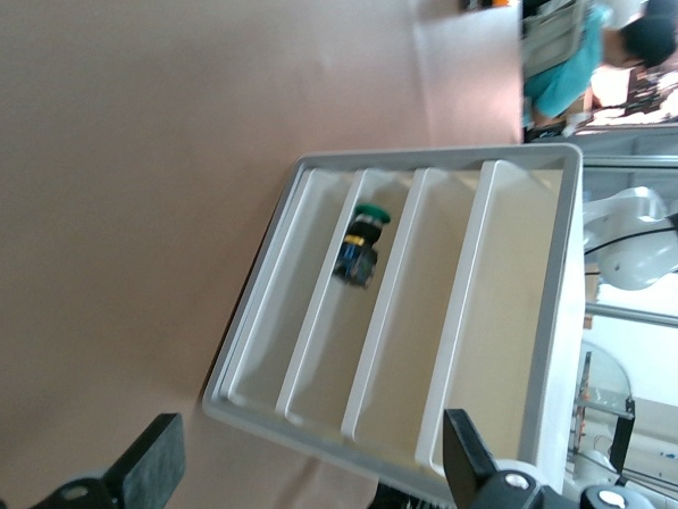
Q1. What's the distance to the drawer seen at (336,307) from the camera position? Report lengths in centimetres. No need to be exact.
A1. approx. 42 centimeters

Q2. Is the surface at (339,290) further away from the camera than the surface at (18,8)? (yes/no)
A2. yes

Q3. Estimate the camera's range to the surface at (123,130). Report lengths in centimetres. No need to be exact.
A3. approx. 33 centimeters

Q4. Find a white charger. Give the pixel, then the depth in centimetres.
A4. no white charger in view

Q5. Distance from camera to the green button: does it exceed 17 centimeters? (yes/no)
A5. yes

